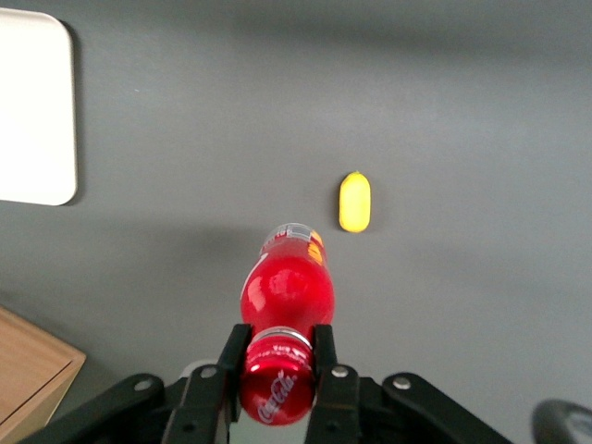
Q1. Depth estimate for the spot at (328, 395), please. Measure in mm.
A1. It's roughly 95 mm from the lens.

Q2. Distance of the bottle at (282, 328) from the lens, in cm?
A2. 13.6 cm or so.

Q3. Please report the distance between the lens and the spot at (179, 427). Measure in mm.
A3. Looks like 78 mm.

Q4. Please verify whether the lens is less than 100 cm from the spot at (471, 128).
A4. yes

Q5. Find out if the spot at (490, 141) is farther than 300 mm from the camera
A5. yes

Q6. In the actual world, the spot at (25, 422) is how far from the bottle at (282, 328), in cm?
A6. Straight line: 58.5 cm.

